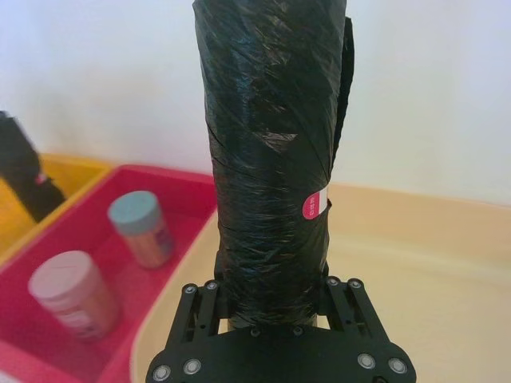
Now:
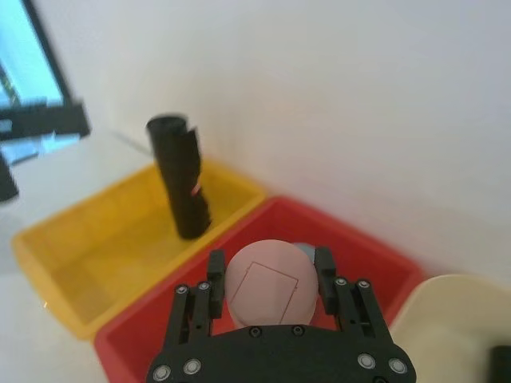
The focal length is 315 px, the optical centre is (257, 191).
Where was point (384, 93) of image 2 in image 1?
[185, 75]
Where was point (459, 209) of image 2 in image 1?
hidden
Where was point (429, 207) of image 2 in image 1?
hidden
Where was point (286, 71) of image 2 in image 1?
[115, 75]
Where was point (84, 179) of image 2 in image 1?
out of view
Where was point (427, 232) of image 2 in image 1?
hidden
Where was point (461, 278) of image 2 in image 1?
hidden
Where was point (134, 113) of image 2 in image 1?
out of view
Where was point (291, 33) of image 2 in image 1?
[106, 44]
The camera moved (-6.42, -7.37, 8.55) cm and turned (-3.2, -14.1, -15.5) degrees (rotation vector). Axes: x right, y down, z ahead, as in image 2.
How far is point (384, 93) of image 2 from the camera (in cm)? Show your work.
In image 1: (185, 75)
Lens distortion: small
Corrected for the turn = (185, 75) rotated by (3.2, 14.1, 15.5) degrees = (298, 52)
Shift in x = 298 - 384 = -86 px
Pixels from centre = 298 - 257 = 41 px
Depth = (focal length * move right - pixels from centre * move ahead) / shift = (315 * (-6.42) - 41 * 8.55) / (-86) = (-2022.3 - 350.55) / (-86) = -2372.85 / (-86) = 27.6 cm
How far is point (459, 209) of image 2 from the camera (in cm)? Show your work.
In image 1: hidden, so can't triangulate
Depth: about 27.3 cm
